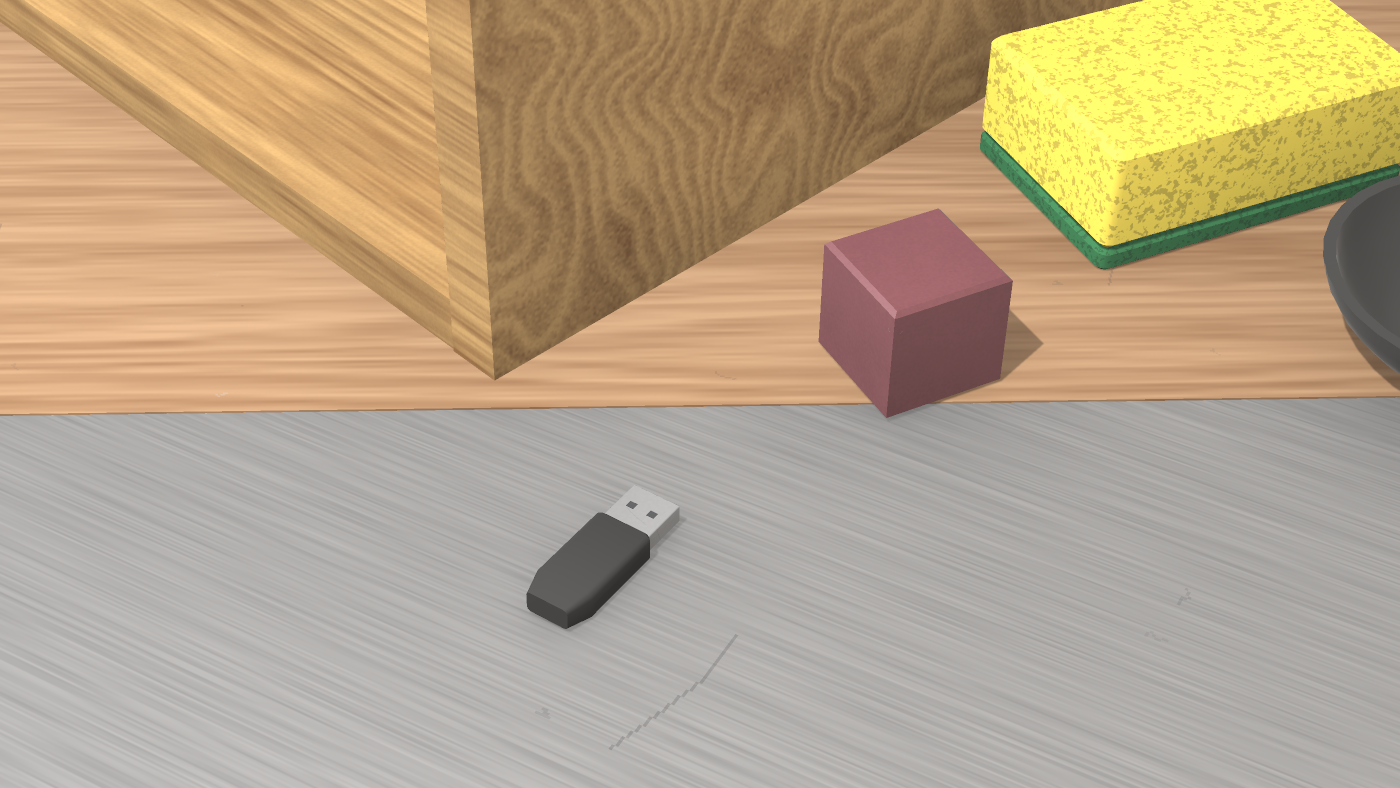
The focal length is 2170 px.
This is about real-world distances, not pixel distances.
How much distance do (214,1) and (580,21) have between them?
0.585ft

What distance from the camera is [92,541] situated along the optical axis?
46.2 cm

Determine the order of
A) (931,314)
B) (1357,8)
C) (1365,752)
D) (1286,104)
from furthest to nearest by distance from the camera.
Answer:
(1357,8) > (1286,104) > (931,314) > (1365,752)

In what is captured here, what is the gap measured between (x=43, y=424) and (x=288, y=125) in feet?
0.357

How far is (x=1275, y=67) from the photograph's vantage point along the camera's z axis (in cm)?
54.4

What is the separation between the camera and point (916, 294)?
1.571 ft

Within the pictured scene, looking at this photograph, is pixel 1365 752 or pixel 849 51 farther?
pixel 849 51

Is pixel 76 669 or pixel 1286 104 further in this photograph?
pixel 1286 104

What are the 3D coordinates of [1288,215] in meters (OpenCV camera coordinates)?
(0.150, -0.045, 0.554)

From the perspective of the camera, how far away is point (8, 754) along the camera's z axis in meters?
0.417

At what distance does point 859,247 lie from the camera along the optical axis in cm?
49.2

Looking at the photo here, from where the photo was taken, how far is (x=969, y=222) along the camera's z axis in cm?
55.2

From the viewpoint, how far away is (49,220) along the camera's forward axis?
0.548 m

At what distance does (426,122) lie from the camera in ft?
1.829

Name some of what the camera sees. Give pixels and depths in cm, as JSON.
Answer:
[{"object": "cube", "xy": [913, 311], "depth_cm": 47.5}]

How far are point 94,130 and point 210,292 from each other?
82 millimetres

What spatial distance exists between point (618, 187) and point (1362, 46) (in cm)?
19.8

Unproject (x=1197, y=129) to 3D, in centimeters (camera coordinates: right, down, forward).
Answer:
(12.0, -6.4, 52.2)
